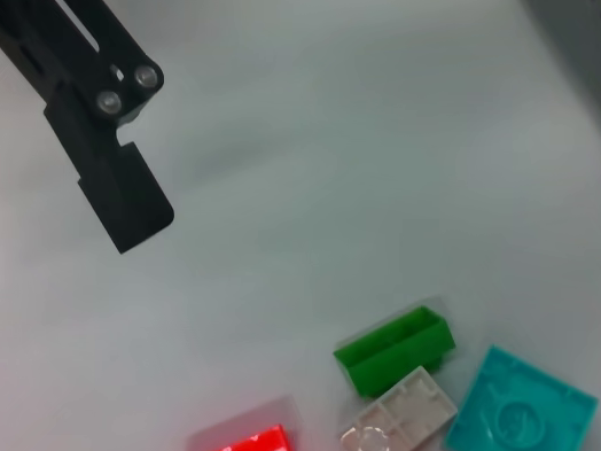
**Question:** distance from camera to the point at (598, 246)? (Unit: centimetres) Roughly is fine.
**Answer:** 22 centimetres

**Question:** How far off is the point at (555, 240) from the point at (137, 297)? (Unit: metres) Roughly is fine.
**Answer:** 0.13 metres

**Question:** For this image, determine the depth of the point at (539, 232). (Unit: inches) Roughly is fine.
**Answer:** 9 inches

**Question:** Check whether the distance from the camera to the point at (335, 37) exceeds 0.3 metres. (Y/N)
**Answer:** N

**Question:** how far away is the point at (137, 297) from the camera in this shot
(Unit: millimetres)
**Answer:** 221 millimetres

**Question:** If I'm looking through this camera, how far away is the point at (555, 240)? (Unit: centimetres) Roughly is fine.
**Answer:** 22 centimetres

